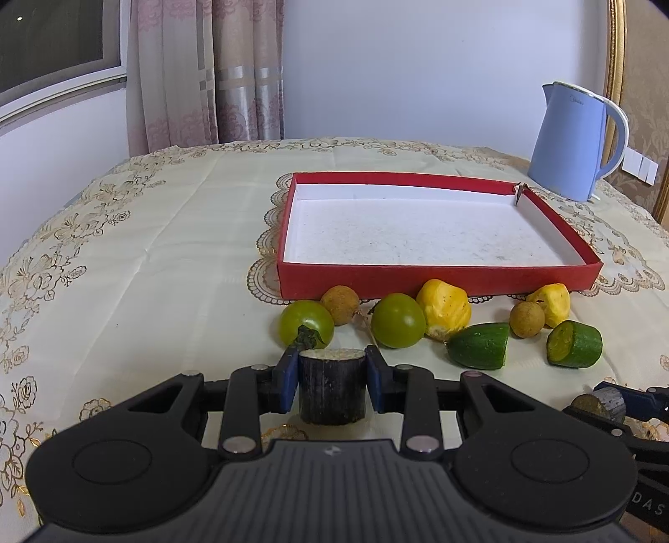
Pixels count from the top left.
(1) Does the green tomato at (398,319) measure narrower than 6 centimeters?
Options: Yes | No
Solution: Yes
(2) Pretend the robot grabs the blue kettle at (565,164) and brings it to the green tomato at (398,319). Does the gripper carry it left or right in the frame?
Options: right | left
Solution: left
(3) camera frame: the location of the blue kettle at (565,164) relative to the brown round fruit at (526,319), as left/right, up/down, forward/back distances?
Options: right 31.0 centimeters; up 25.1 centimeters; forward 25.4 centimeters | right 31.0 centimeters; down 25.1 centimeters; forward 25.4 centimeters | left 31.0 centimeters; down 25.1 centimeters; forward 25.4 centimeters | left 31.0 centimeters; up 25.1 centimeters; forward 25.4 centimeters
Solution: right 31.0 centimeters; up 25.1 centimeters; forward 25.4 centimeters
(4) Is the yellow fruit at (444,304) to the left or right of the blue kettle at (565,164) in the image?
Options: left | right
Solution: left
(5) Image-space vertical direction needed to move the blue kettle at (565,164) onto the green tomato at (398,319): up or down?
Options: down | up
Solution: down
